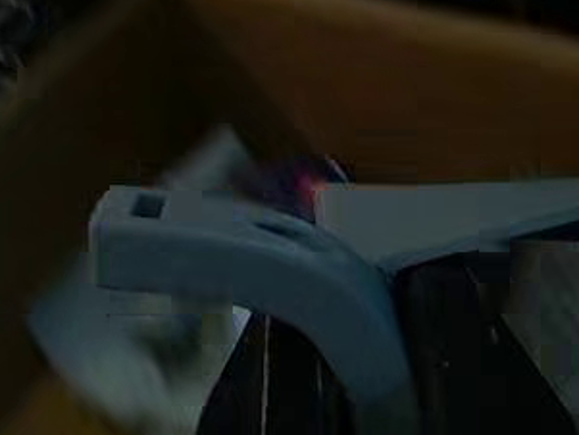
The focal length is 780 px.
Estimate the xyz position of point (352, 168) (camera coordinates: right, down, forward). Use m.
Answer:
(0.045, -0.035, 0.546)

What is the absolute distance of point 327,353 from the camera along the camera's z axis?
75 millimetres

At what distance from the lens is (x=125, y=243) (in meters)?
0.08

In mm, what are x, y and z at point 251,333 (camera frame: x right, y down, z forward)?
(-4, 12, 84)

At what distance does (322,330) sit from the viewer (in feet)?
0.24

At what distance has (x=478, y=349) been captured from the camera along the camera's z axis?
0.260 ft

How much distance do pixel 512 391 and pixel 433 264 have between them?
0.057 feet

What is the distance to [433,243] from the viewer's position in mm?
87

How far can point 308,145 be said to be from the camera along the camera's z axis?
0.56 m

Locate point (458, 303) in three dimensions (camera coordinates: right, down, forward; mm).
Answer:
(18, 9, 84)

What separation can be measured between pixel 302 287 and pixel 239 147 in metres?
0.51

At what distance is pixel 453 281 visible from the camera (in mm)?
85

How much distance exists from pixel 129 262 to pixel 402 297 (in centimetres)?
2.9

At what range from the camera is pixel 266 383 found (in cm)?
7.6

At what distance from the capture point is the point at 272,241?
7.2 centimetres
